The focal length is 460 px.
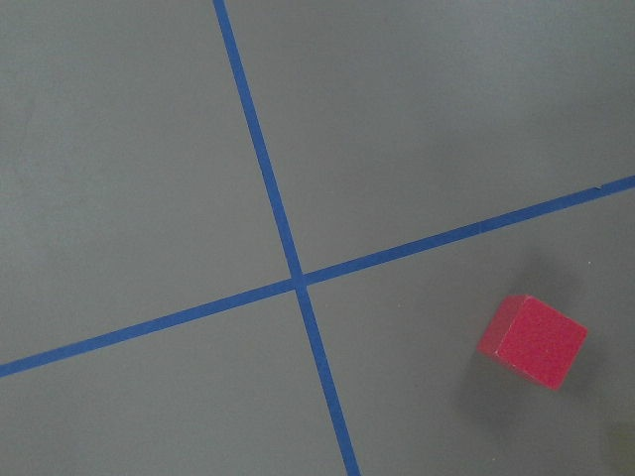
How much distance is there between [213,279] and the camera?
397 mm

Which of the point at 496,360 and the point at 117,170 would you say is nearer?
the point at 496,360

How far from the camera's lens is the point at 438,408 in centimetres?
37.6

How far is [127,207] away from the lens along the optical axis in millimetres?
408

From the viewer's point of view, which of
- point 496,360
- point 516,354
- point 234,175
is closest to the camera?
point 516,354

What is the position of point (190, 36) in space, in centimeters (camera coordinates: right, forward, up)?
(-11.7, 42.7, 18.9)

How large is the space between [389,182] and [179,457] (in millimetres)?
290

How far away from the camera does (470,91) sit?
0.410 m

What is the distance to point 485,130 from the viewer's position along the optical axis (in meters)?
0.405

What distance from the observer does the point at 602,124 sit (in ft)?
1.317

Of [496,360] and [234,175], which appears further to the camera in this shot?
[234,175]

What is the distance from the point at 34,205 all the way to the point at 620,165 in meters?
0.517

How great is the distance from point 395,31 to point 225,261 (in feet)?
0.848

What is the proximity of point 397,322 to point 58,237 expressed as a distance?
0.306 meters

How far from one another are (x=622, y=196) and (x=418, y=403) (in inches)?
9.75

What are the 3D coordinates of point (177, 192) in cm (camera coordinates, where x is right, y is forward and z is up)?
(-12.4, 40.8, 4.2)

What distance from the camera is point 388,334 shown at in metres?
0.385

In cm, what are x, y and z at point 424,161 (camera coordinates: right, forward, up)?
(9.3, 40.3, 6.9)

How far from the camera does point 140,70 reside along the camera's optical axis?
42.4cm

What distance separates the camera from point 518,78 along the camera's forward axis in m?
0.410

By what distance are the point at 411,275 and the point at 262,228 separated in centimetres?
13.4

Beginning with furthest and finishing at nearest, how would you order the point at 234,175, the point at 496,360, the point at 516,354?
the point at 234,175, the point at 496,360, the point at 516,354
